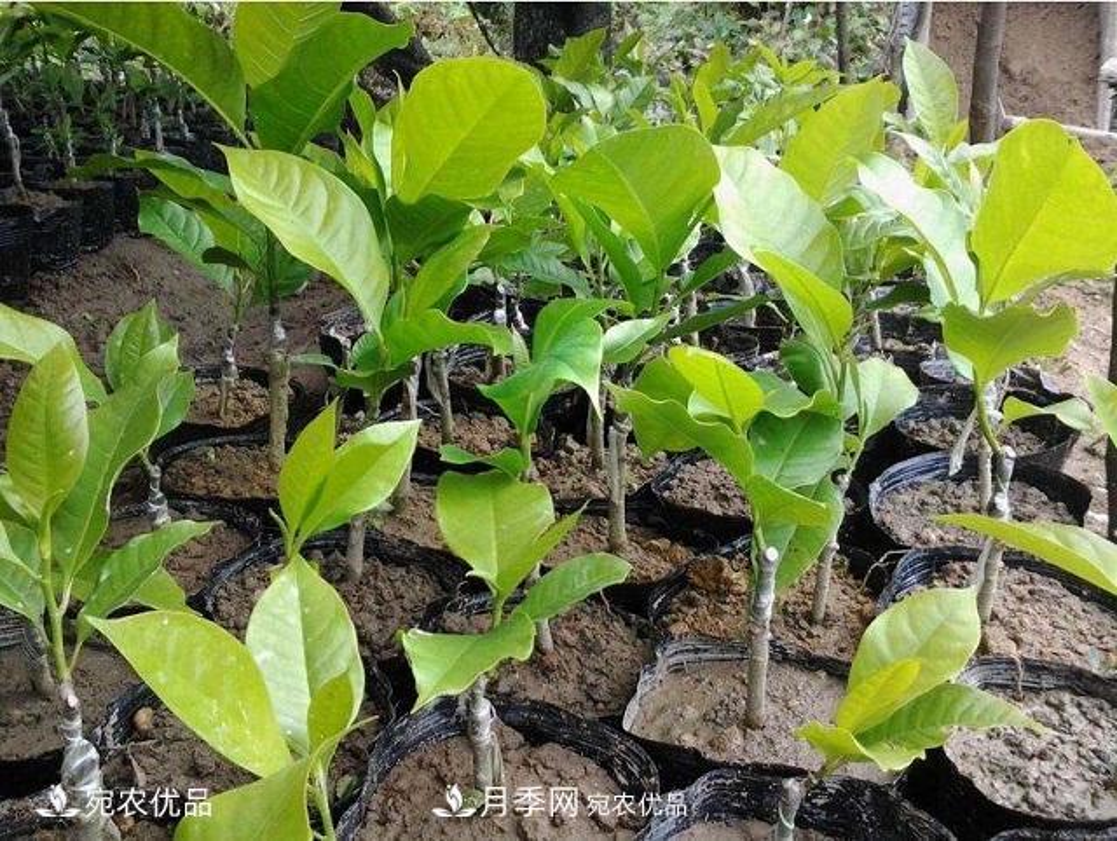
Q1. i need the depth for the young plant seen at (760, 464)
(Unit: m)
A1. It's about 1.027 m away.

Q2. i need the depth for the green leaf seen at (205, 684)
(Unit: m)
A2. It's about 0.800 m away.

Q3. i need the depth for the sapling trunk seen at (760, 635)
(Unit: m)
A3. It's about 1.051 m away.

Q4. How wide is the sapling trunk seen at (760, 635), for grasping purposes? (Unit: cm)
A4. My estimate is 1.3 cm.

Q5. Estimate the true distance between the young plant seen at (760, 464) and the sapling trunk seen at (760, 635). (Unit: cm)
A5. I get 11.3 cm.

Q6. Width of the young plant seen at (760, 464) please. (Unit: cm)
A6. Just about 12.4 cm.

